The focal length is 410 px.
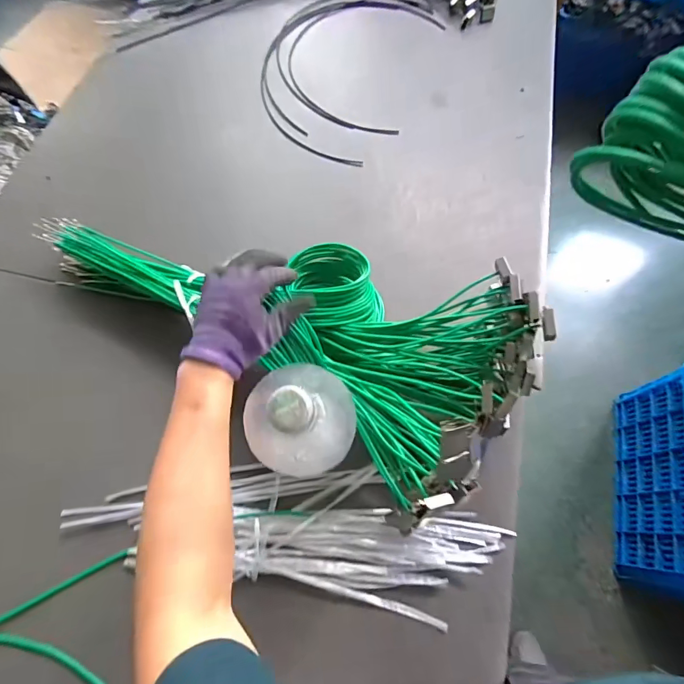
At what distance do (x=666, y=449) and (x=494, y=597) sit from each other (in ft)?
2.983

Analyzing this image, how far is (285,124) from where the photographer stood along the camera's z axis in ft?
2.816

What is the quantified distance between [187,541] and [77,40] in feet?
3.838

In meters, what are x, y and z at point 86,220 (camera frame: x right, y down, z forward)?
(-0.540, -0.256, 0.876)

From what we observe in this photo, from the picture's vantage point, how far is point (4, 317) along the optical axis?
0.715 m

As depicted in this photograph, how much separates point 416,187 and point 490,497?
1.842 ft

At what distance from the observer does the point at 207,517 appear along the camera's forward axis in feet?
1.123

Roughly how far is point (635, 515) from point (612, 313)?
0.683 meters

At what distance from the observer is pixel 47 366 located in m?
0.749

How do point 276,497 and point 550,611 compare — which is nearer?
point 276,497

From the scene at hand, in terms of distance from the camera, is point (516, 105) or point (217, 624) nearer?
point (217, 624)

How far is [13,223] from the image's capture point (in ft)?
2.506

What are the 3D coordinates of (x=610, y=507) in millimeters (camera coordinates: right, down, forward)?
(812, 499, 1253)

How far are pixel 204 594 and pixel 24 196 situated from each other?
81.8 cm

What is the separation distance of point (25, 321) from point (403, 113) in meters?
0.829

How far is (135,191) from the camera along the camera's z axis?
94.3 cm

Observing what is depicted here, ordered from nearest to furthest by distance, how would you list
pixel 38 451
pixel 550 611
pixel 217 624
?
pixel 217 624 < pixel 38 451 < pixel 550 611

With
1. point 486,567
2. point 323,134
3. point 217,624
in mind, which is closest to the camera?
point 217,624

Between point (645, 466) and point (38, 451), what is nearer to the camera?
point (38, 451)

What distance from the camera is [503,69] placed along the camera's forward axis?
0.927 m

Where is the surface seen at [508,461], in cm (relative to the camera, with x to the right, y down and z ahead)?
(23.3, 16.8, 58.0)

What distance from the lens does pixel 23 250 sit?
774 millimetres

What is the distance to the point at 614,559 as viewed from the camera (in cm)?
119.0
